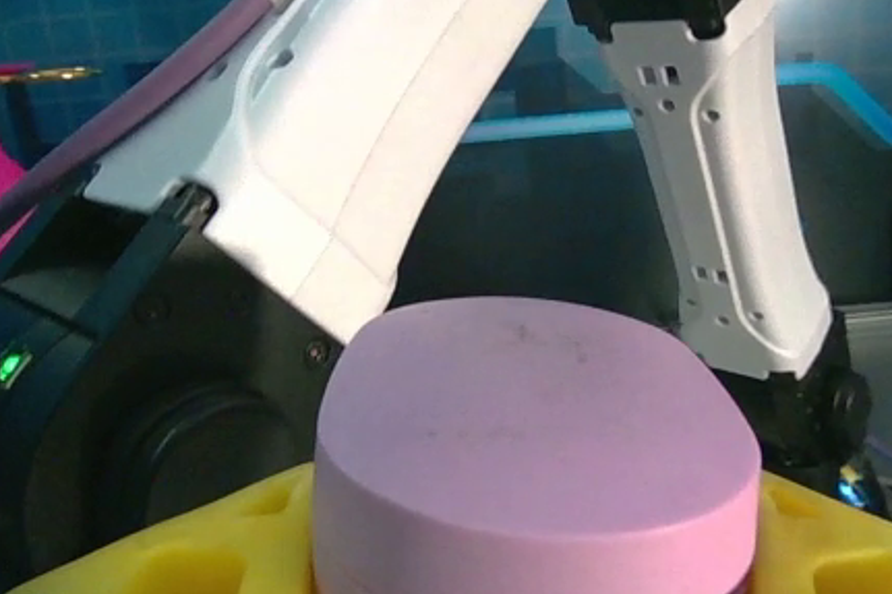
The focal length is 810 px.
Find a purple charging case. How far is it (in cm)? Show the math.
Pixel: (537, 495)
Endpoints: (313, 510), (758, 510)
Size in the image = 758 - 313 = 445 px
True size: about 3.8 cm
Depth = focal length * true size / size in the image = 810 * 3.8 / 445 = 6.9 cm
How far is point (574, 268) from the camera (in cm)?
76.4
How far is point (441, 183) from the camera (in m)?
0.74
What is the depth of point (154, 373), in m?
0.14
